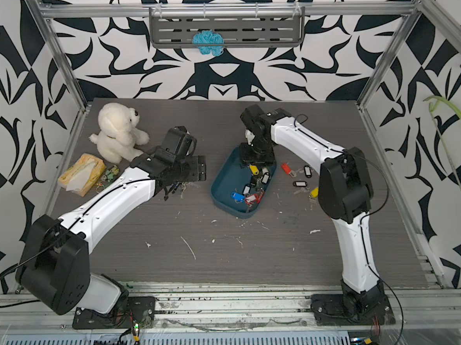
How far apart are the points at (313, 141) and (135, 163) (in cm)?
37.7
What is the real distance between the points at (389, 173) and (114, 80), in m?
1.094
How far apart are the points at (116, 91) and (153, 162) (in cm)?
70.0
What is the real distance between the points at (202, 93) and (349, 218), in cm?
79.1
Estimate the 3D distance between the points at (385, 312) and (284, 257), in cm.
27.1
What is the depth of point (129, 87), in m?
1.198
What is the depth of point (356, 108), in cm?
124.0
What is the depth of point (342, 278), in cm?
68.6
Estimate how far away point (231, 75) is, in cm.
116.9
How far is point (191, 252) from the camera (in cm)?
85.3
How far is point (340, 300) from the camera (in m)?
0.757
